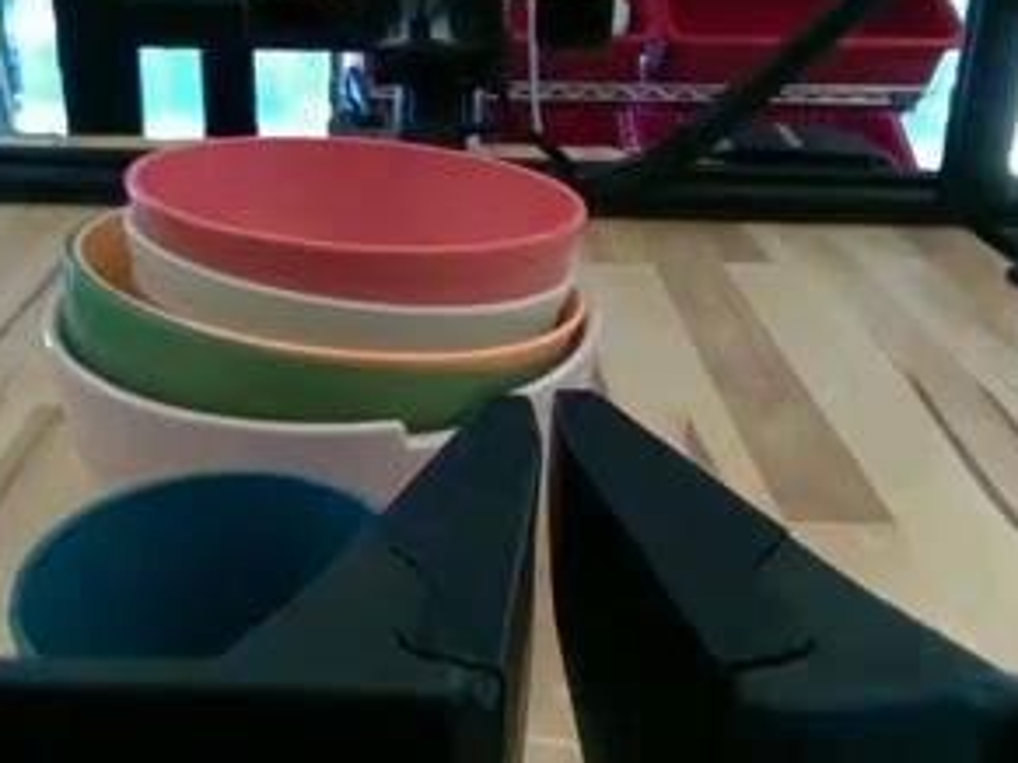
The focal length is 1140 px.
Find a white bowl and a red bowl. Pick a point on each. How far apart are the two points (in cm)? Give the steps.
White bowl: at (218, 299), depth ≈ 31.1 cm
Red bowl: at (358, 218), depth ≈ 43.0 cm
Offset across the image ≈ 4.1 cm
Depth offset = 43.0 - 31.1 = 11.9 cm
Straight-line distance = sqrt(offset across the image^2 + depth offset^2) = sqrt(4.1^2 + 11.9^2) = 12.6 cm
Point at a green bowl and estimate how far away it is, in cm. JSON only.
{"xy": [187, 365], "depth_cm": 30.8}
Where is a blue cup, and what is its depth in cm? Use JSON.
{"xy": [180, 561], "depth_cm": 25.2}
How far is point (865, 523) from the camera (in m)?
0.43
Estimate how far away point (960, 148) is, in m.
0.79
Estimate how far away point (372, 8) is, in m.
0.57
